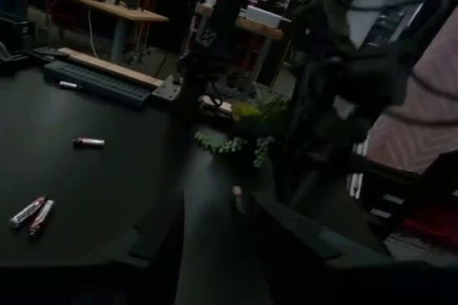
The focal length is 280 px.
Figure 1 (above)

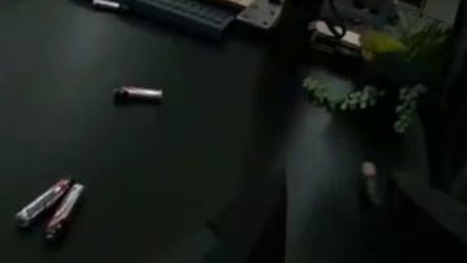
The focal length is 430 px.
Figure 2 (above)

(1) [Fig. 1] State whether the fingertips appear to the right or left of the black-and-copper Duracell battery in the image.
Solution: Right
